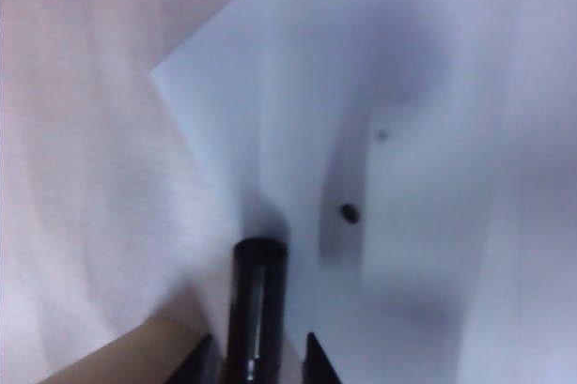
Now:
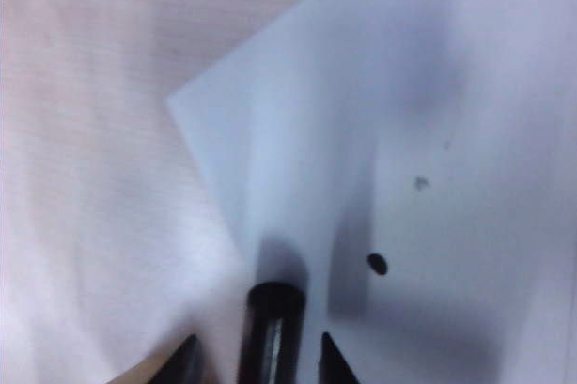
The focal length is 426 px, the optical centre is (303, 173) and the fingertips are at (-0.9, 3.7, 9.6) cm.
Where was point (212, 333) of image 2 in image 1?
[206, 291]
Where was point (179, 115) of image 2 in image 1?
[160, 85]
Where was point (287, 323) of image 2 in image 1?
[269, 270]
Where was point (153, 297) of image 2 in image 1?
[150, 261]
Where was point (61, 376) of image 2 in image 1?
[66, 346]
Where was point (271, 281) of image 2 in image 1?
[255, 237]
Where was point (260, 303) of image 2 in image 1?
[245, 256]
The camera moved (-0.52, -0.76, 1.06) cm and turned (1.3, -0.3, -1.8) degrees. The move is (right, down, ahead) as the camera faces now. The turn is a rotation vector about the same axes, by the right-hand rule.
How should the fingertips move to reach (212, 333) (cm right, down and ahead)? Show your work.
Match in image 1: (206, 291)
Lens distortion: small
Without the rotation = (206, 291) rotated by (-1.3, 0.3, 1.8) degrees = (204, 298)
Disparity in y = 298 - 333 = -35 px
Pixels from centre = 298 - 173 = 125 px
Depth = (focal length * move down - pixels from centre * move ahead) / disparity = (426 * (-0.76) - 125 * 1.06) / (-35) = (-323.76 - 132.5) / (-35) = -456.26 / (-35) = 13.0 cm
Right of the camera = (x - centre x) * depth / focal length = (212 - 303) * 13.0 / 426 = -2.8 cm
Down from the camera = (y - centre y) * depth / focal length = (333 - 173) * 13.0 / 426 = 4.9 cm
Offset = (right, down, depth) - fingertips = (-2.8, 4.9, 13.0) - (-0.9, 3.7, 9.6) = (-1.9, 1.2, 3.4) cm
Between the fingers? no
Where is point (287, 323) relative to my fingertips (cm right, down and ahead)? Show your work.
Match in image 1: (269, 270)
Lens distortion: small
Without the rotation = (269, 270) rotated by (-1.3, 0.3, 1.8) degrees = (268, 279)
Disparity in y = 279 - 323 = -44 px
Pixels from centre = 279 - 173 = 106 px
Depth = (focal length * move down - pixels from centre * move ahead) / disparity = (426 * (-0.76) - 106 * 1.06) / (-44) = (-323.76 - 112.36) / (-44) = -436.12 / (-44) = 9.9 cm
Right of the camera = (x - centre x) * depth / focal length = (287 - 303) * 9.9 / 426 = -0.4 cm
Down from the camera = (y - centre y) * depth / focal length = (323 - 173) * 9.9 / 426 = 3.5 cm
Offset = (right, down, depth) - fingertips = (-0.4, 3.5, 9.9) - (-0.9, 3.7, 9.6) = (0.5, -0.2, 0.3) cm
Between the fingers? yes
